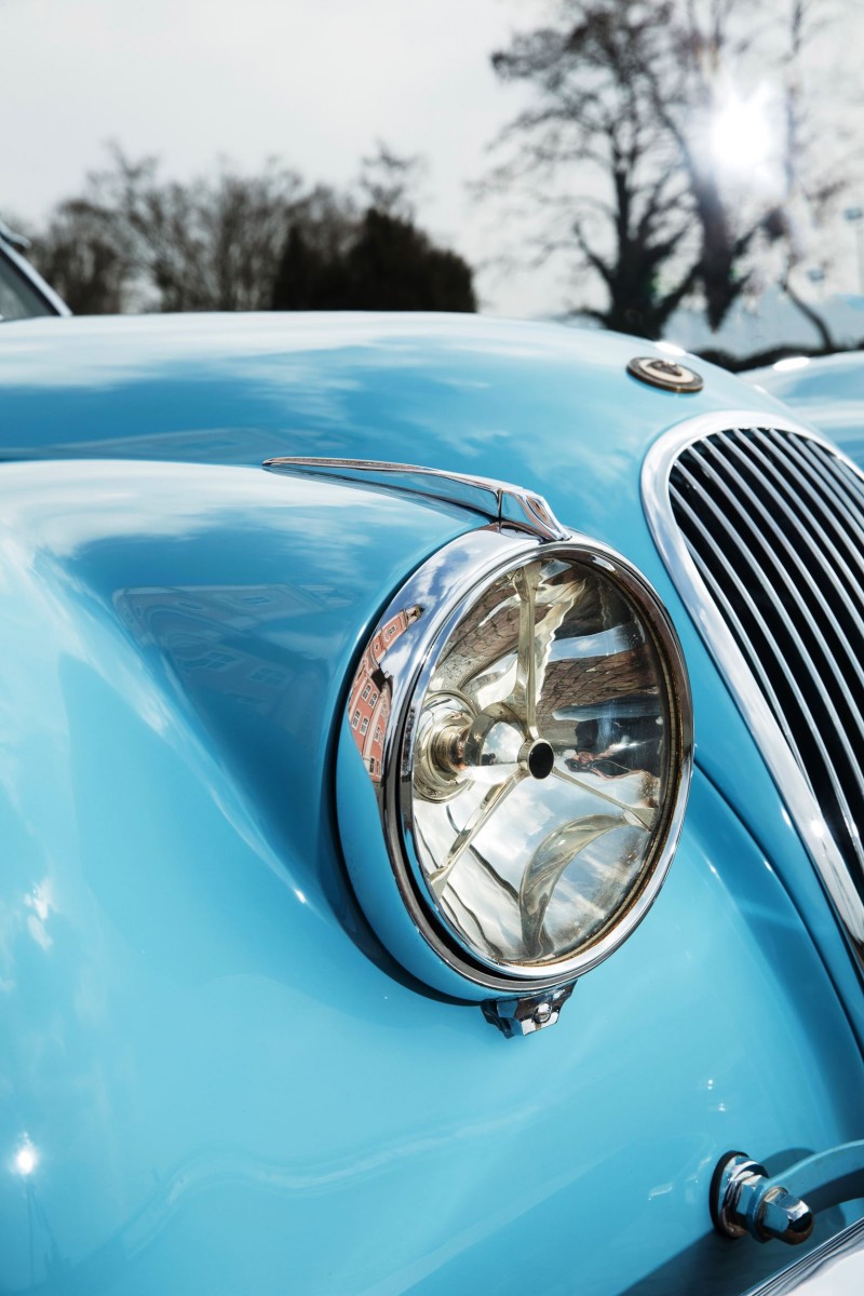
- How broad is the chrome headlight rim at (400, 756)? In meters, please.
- 0.193 meters
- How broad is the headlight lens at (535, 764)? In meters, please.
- 0.190 meters
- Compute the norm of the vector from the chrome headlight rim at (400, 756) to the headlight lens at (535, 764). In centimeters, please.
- 7.1 centimeters
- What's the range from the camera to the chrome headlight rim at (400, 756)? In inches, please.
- 32.6 inches
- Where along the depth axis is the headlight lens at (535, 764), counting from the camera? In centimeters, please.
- 86.8 centimeters
